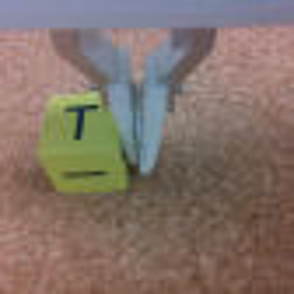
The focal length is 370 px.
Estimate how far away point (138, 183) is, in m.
0.18
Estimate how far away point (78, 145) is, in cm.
16.1
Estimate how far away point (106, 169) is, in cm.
17.9
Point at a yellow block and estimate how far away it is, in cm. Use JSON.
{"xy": [78, 152], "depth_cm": 15.8}
